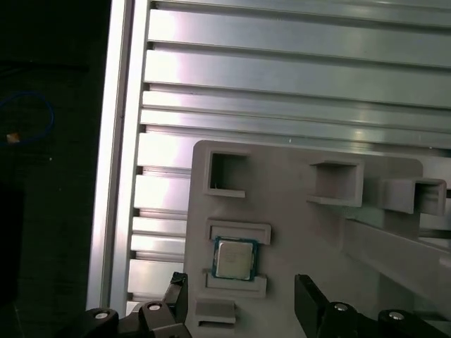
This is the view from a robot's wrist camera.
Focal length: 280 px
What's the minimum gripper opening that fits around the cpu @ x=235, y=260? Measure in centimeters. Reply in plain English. From the image, the width of the cpu @ x=235, y=260 is estimated at 3.8 cm.
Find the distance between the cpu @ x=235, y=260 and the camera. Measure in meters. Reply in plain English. The camera is separated from the cpu @ x=235, y=260 by 0.243 m.
